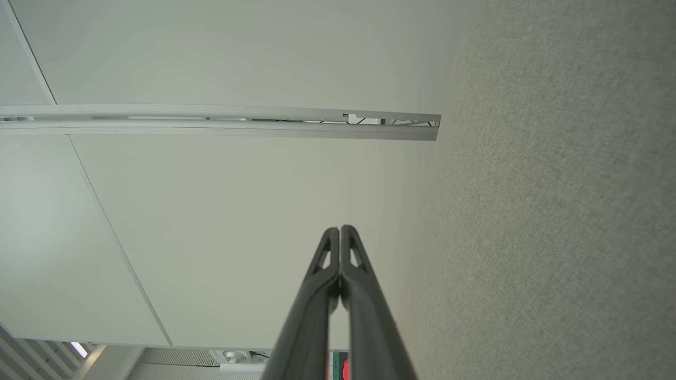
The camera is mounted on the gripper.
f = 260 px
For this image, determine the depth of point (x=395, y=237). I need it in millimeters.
roughly 846 mm

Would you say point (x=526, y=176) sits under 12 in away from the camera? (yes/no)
yes

